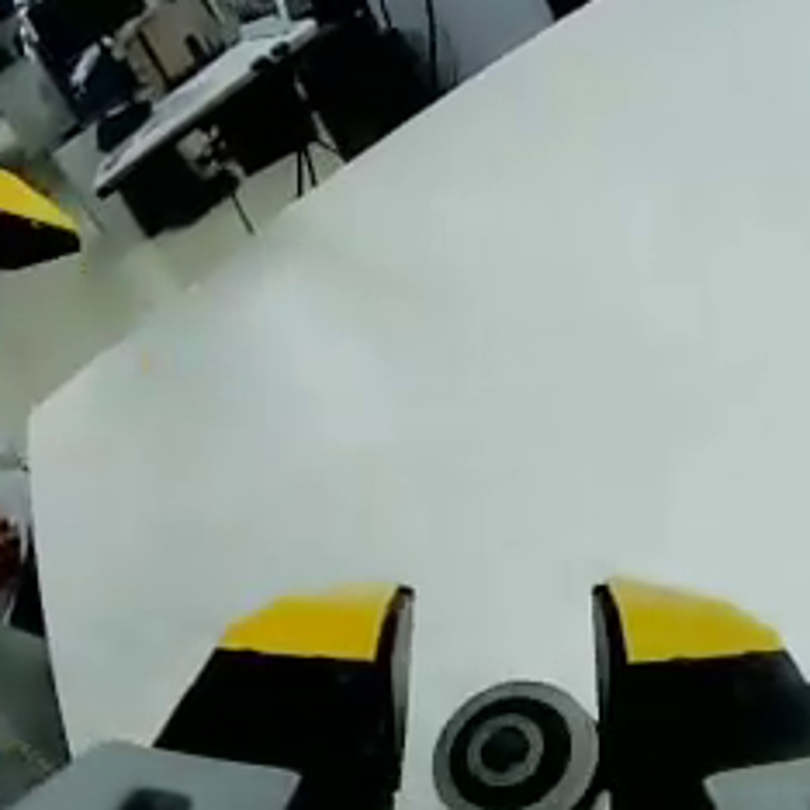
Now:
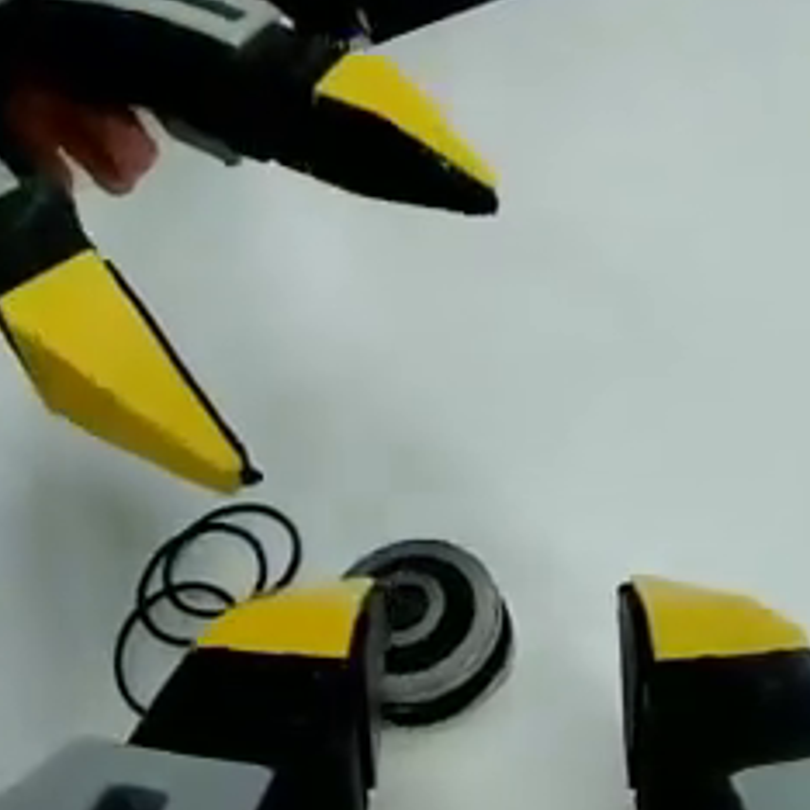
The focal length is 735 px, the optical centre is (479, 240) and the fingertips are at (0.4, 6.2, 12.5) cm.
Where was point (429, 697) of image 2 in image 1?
out of view
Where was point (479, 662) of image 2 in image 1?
[582, 789]
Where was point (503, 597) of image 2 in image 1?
[591, 721]
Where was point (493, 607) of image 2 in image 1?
[587, 737]
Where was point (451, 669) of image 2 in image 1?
[558, 801]
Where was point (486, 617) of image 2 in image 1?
[581, 747]
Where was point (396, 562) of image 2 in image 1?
[497, 705]
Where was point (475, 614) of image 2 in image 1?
[572, 748]
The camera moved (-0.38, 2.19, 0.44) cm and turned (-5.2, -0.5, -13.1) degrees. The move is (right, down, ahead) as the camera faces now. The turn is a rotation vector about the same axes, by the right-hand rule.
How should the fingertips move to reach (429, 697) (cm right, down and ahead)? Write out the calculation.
In image 1: out of view, so can't triangulate
Depth by eye ~ 13.4 cm
Right of the camera ~ -1.1 cm
Down from the camera ~ 9.7 cm
From the fingertips = (right, down, depth) - fingertips = (-1.1, 9.7, 13.4) - (0.4, 6.2, 12.5) = (-1.5, 3.5, 0.9) cm
Would closing now pinch that exact spot? no
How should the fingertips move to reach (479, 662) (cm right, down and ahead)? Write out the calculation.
In image 1: (582, 789)
Lens distortion: too large to triangulate
Depth by eye ~ 13.7 cm
Right of the camera ~ 0.0 cm
Down from the camera ~ 8.9 cm
From the fingertips = (right, down, depth) - fingertips = (0.0, 8.9, 13.7) - (0.4, 6.2, 12.5) = (-0.4, 2.7, 1.2) cm
Would closing now pinch that exact spot? no
